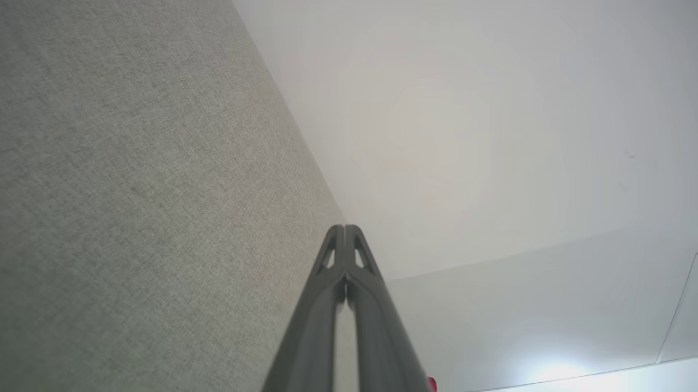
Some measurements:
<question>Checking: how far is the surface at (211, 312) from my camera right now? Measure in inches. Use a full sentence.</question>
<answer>The distance between the lens and the surface at (211, 312) is 6.8 inches.</answer>
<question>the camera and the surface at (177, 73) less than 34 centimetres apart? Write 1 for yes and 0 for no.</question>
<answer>1</answer>
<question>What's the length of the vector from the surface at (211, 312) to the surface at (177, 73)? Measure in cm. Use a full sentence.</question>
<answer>The Euclidean distance from the surface at (211, 312) to the surface at (177, 73) measures 18.2 centimetres.</answer>
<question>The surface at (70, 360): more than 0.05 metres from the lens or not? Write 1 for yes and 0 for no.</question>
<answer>1</answer>
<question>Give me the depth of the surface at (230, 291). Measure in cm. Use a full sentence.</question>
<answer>The distance from the camera to the surface at (230, 291) is 19.0 centimetres.</answer>
